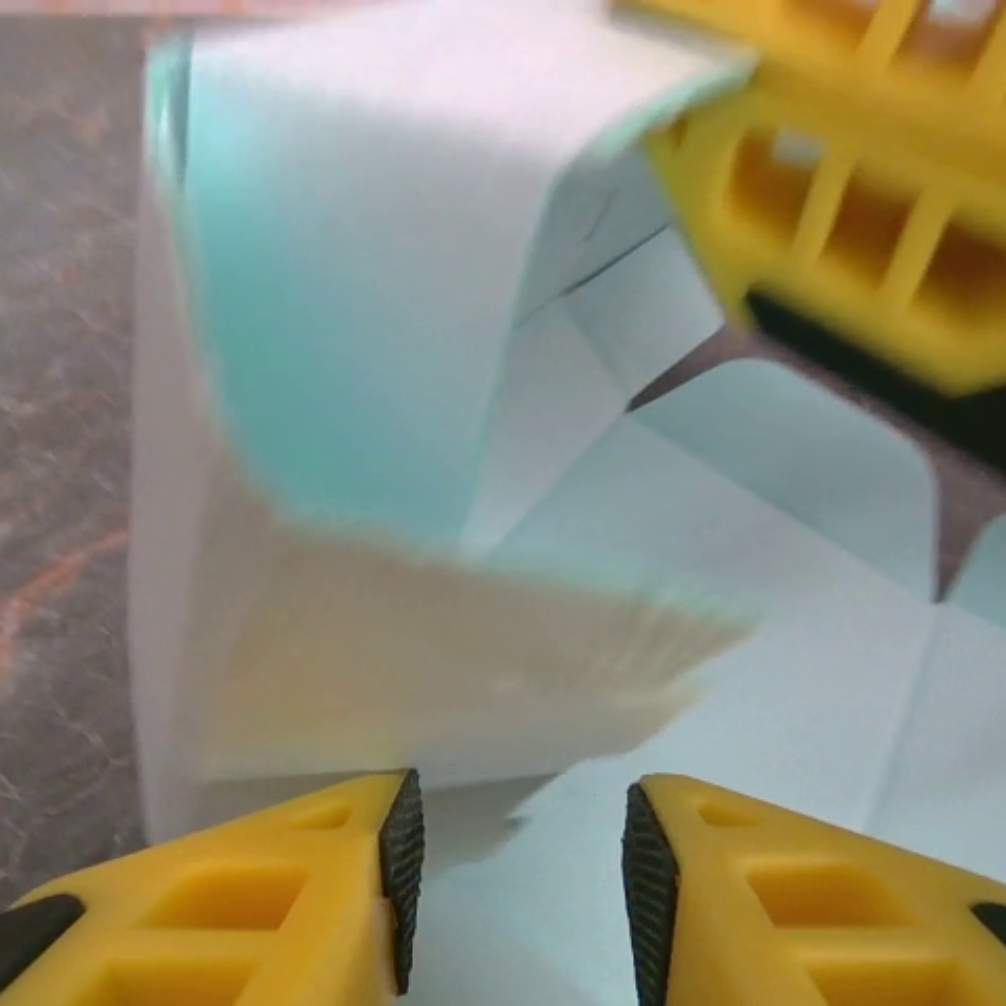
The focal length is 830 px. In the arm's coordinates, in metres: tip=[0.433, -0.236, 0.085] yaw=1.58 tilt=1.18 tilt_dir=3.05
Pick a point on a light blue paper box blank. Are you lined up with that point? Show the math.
Light blue paper box blank: pixel (363, 411)
Spot straight below the gripper: (431, 959)
Gap right in the image ≈ -0.024 m
Gap up in the image ≈ 0.017 m
Image right, in the arm's axes = (cos(yaw), sin(yaw)) = (cos(1.58), sin(1.58)) = (-0.009, 1.000)
Image up, in the arm's axes = (-sin(yaw), cos(yaw)) = (-1.000, -0.009)
Move = gap right · image right + gap up · image up = -0.024 · (-0.009, 1.000) + 0.017 · (-1.000, -0.009) = (-0.017, -0.024) m
Target = tip + move = (0.433, -0.236) + (-0.017, -0.024) = (0.416, -0.260) m
Length of the move = √((-0.017)² + (-0.024)²) = 0.029 m
Lined up (within 0.02 m)? 0.029 ≥ 0.02, so no
